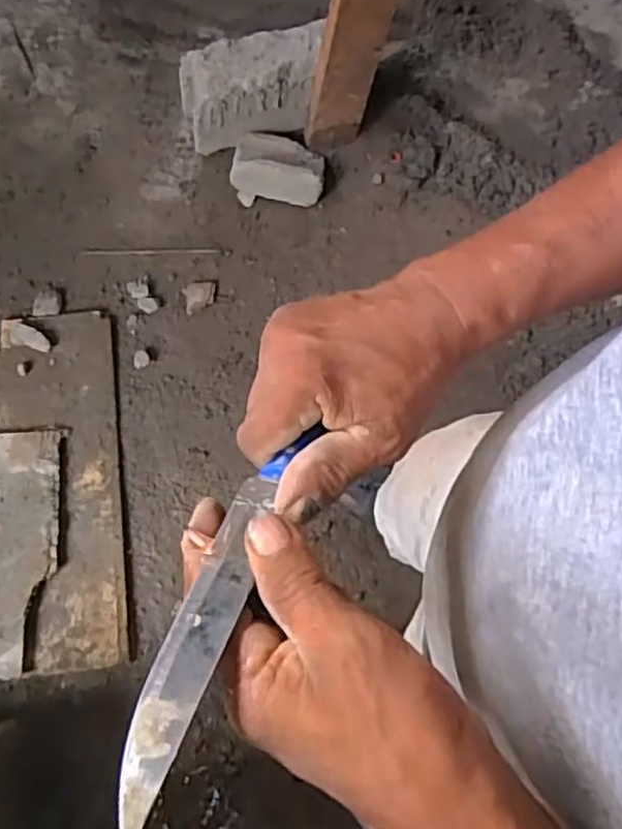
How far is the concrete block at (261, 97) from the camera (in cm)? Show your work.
Endpoints: (180, 103), (317, 66)
Actual span ≈ 29.8 cm
Span in pixels = √((317 - 180)² + (103 - 66)²) = 142 px
Focal length ≈ 700 px
Distance = focal length × actual span / span in pixels = 700 × 29.8 / 142 = 146.9 cm
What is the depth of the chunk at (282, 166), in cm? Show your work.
Endpoints: (229, 170), (325, 170)
Actual span ≈ 20.2 cm
Span in pixels = 325 - 229 = 96 px
Distance = focal length × actual span / span in pixels = 700 × 20.2 / 96 = 147.3 cm
